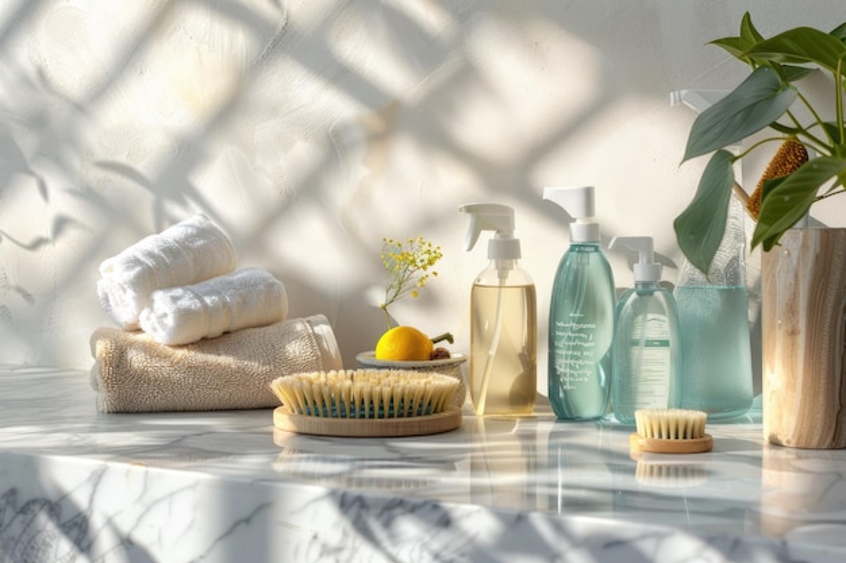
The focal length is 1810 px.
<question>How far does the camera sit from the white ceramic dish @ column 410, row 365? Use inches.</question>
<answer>The camera is 66.2 inches from the white ceramic dish @ column 410, row 365.</answer>
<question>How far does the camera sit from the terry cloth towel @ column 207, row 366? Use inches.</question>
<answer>The camera is 67.5 inches from the terry cloth towel @ column 207, row 366.</answer>
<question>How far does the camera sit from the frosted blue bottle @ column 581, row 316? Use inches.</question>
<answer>The camera is 64.4 inches from the frosted blue bottle @ column 581, row 316.</answer>
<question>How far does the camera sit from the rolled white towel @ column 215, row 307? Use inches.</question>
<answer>The camera is 68.1 inches from the rolled white towel @ column 215, row 307.</answer>
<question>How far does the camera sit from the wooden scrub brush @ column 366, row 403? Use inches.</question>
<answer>The camera is 61.5 inches from the wooden scrub brush @ column 366, row 403.</answer>
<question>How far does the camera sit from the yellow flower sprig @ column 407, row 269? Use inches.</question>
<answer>The camera is 71.4 inches from the yellow flower sprig @ column 407, row 269.</answer>
